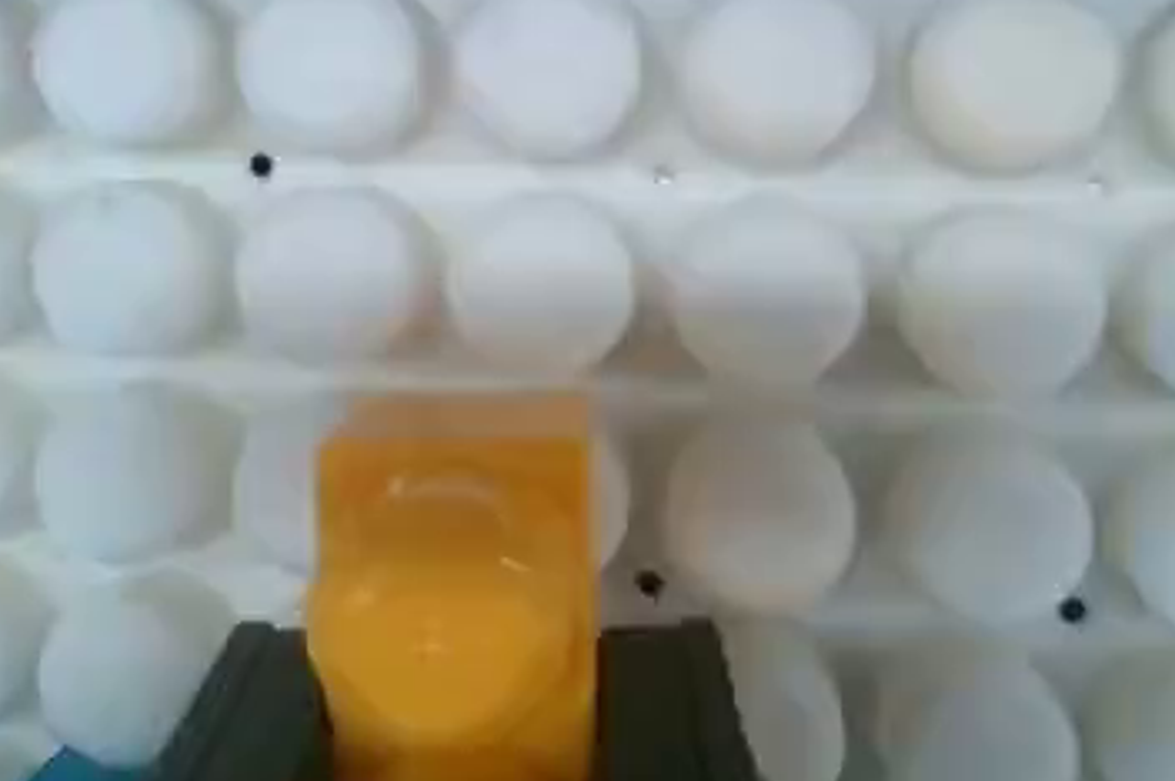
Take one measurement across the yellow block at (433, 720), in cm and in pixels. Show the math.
Actual span ≈ 2.5 cm
Opposite edges: (328, 720), (592, 720)
Span in the image = 592 - 328 = 264 px
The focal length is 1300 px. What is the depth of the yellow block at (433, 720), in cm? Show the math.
Distance from the camera = focal length · actual span / span in the image = 1300 · 2.5 / 264 = 12.3 cm
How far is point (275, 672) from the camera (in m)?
0.130
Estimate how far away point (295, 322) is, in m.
0.189
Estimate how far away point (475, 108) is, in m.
0.183
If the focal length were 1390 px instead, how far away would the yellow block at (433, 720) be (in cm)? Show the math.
Distance from the camera = focal length · actual span / span in the image = 1390 · 2.5 / 264 = 13.2 cm
